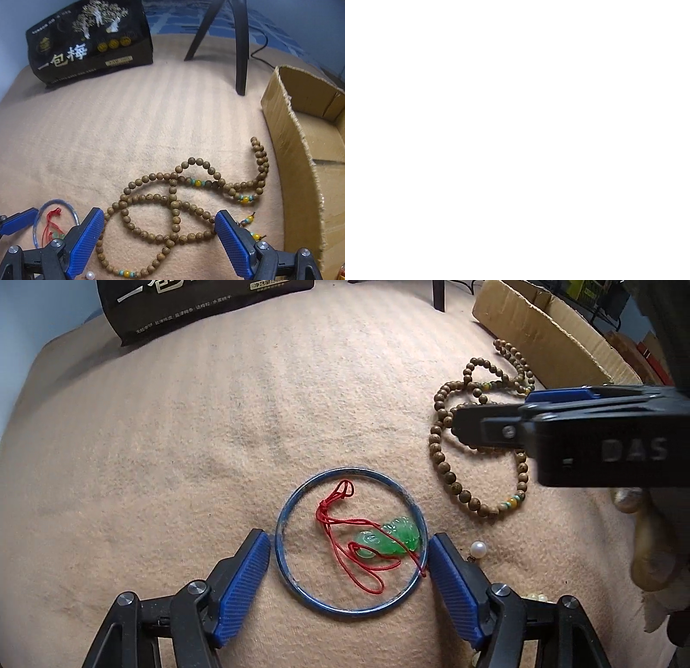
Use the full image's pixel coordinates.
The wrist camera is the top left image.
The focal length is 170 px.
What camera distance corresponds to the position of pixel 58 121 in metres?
0.209

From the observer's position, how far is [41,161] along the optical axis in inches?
6.67

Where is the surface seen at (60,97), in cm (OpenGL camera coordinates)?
(-19.6, 8.4, -24.5)

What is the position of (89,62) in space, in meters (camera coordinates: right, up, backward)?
(-0.140, 0.141, -0.243)

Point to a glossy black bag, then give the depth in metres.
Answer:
(91, 36), 0.218 metres

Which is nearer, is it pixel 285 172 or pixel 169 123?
pixel 285 172

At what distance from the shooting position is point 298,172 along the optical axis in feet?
0.326

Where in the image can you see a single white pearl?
[89, 276]

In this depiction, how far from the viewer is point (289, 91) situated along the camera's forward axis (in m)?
0.167

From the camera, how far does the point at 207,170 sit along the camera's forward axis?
13.9 centimetres

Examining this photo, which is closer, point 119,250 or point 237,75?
point 119,250

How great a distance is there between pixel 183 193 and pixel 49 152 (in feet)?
0.590

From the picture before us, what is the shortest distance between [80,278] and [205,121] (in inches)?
8.24

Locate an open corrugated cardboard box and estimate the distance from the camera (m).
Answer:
[291,149], 0.111 m

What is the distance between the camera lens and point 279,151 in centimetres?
13.9

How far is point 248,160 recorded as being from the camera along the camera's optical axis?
0.508 ft

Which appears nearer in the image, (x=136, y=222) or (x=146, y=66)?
(x=136, y=222)

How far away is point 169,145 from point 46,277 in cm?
15.2

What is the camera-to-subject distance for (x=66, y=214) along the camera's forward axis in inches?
5.10

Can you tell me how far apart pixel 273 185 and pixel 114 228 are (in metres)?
0.155
